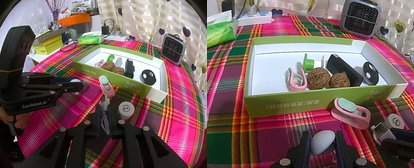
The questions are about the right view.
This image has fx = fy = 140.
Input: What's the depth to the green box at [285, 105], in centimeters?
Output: Depth: 14.9 centimeters.
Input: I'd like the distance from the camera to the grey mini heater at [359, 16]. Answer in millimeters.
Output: Maybe 382 millimeters.
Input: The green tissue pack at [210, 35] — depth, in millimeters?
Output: It's 254 millimeters away.
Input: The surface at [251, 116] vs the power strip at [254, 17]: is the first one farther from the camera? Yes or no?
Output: no
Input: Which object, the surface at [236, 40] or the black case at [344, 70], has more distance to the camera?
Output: Looks like the surface at [236, 40].
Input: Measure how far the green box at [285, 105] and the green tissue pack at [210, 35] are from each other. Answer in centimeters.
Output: Straight line: 27.7 centimeters.
